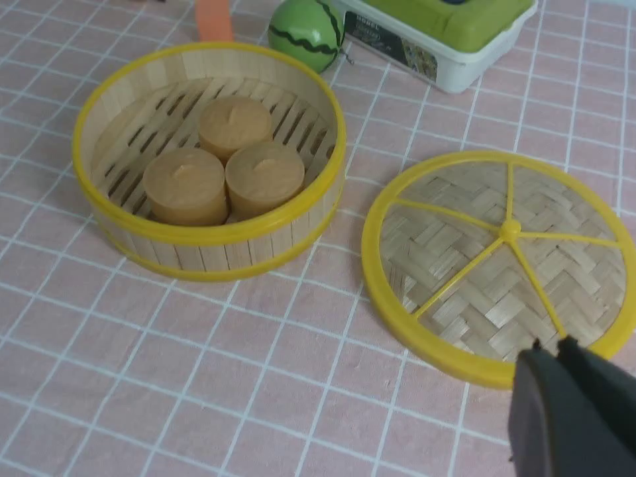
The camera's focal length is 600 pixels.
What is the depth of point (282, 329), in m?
0.46
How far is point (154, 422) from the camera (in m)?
0.42
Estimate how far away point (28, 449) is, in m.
0.41
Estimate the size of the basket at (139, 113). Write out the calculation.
Real size ≈ 21.4 cm
Edges: (73, 161), (343, 161)
Size in the image = 343 − 73 = 270 px
